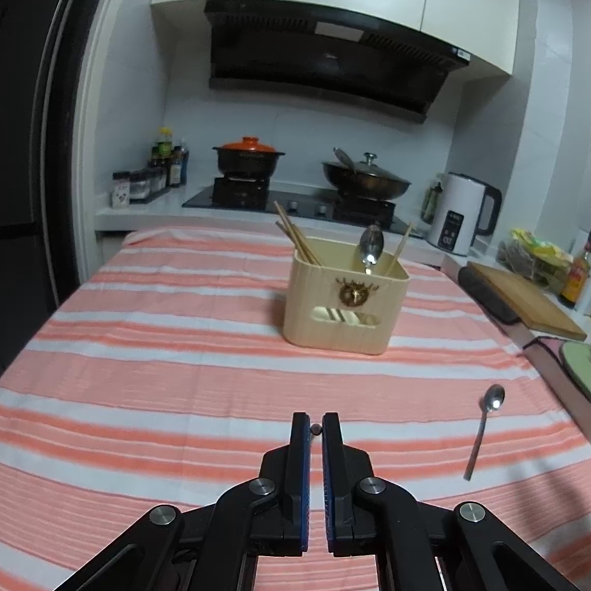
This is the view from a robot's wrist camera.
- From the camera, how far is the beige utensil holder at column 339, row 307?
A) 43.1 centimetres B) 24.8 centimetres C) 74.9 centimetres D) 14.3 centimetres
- A)
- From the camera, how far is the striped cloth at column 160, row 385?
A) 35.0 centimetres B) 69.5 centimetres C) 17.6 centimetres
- A)
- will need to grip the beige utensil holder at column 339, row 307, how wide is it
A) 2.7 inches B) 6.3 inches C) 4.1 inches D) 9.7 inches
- B)
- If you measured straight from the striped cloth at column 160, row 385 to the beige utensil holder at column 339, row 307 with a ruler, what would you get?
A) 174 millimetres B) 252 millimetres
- B)
